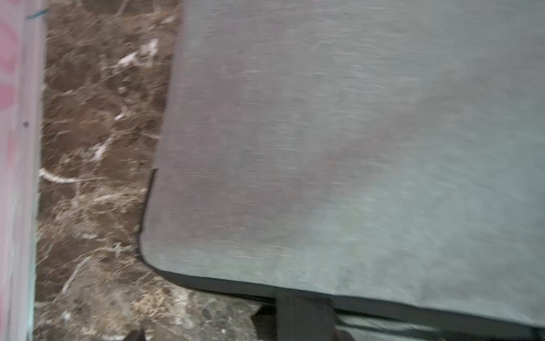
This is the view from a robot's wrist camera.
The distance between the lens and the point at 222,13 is 228 mm.
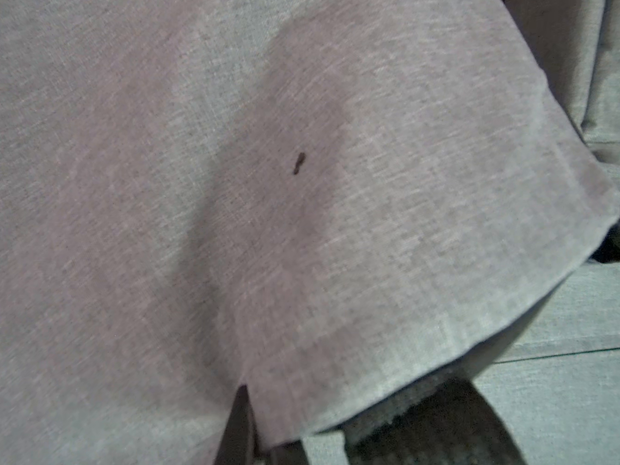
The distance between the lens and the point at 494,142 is 92 mm.
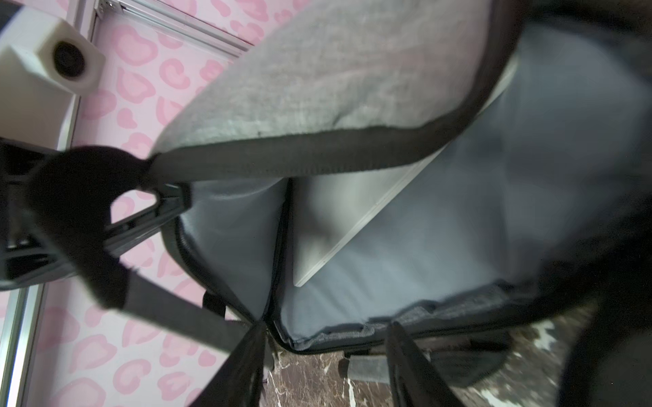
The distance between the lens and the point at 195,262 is 146 mm.
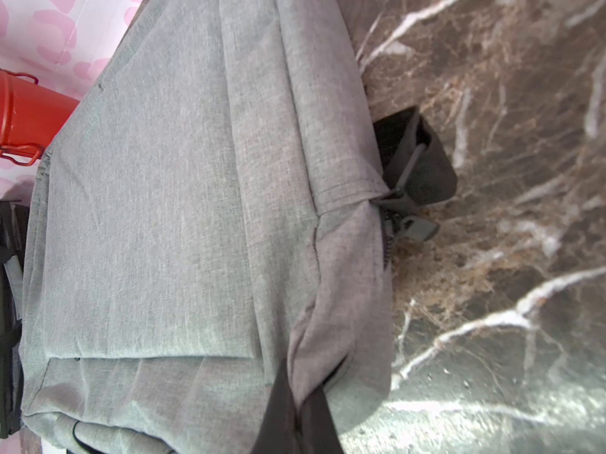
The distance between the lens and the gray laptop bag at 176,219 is 146 mm.
